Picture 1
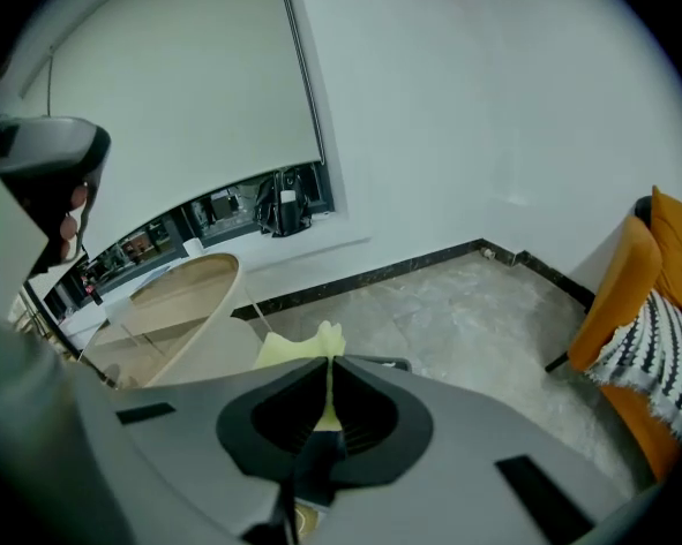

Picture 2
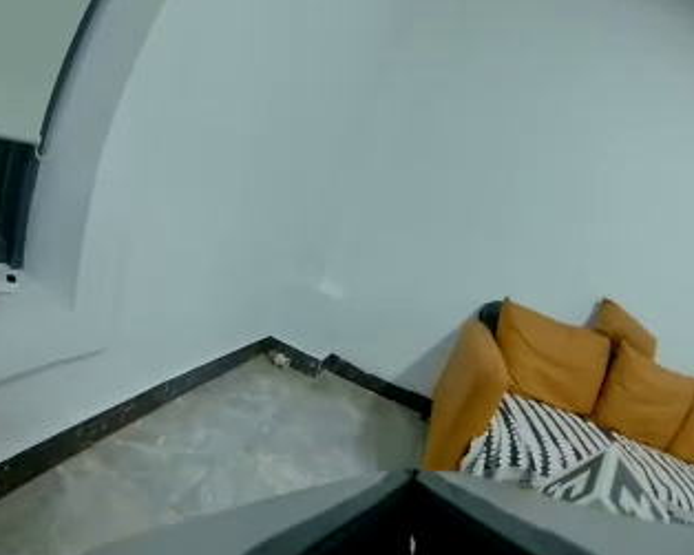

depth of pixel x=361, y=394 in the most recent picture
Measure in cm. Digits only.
148.0

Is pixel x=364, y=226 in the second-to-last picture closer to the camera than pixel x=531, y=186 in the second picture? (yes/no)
Yes

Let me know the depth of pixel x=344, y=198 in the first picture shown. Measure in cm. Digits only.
71.2

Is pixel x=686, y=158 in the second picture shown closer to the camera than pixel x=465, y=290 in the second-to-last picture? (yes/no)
No

